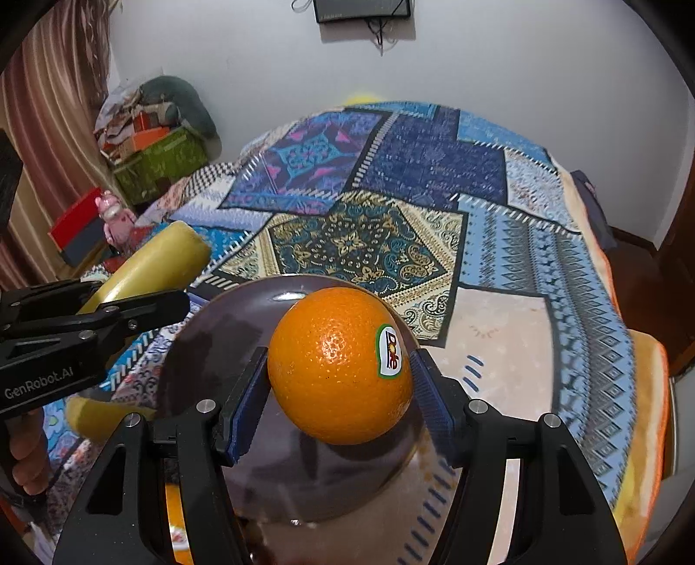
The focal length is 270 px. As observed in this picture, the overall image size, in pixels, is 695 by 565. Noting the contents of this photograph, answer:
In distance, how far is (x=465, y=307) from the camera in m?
0.22

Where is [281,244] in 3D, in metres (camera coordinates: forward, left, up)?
(0.293, 0.064, 0.049)

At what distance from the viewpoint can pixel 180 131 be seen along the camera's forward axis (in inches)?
44.32

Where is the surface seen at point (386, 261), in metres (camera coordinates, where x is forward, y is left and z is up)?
(0.262, -0.047, 0.026)

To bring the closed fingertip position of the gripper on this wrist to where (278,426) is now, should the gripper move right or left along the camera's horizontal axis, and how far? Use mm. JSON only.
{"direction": "left", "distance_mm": 42}

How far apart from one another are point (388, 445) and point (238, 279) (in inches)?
7.97

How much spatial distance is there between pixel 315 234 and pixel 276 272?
0.07m

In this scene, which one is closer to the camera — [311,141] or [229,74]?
[311,141]

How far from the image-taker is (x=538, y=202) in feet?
0.93

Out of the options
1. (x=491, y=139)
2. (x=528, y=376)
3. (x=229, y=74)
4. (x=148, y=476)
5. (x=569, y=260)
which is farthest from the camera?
(x=229, y=74)

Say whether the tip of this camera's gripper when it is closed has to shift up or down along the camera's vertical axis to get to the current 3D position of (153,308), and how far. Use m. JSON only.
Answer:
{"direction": "up", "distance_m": 0.027}

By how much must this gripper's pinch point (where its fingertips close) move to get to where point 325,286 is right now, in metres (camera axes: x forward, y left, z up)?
(0.098, 0.013, 0.038)

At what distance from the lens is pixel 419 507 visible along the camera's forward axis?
11.5 cm

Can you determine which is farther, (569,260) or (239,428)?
(569,260)

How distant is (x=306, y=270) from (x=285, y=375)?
0.584ft

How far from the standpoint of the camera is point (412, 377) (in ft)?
0.33

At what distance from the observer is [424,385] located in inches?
3.61

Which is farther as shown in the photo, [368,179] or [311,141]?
[311,141]

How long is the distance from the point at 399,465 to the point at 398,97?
1307 millimetres

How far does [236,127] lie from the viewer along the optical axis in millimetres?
1244

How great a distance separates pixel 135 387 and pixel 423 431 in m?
0.24

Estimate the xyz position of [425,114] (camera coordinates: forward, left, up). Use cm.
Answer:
(43.1, -17.0, 34.3)

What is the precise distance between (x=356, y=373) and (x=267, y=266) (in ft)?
0.66

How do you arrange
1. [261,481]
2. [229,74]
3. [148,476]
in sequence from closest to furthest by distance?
[148,476] < [261,481] < [229,74]

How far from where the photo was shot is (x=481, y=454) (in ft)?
0.17

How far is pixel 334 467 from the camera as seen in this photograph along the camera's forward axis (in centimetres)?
13.7

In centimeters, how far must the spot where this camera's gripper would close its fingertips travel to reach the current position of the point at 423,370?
4.6
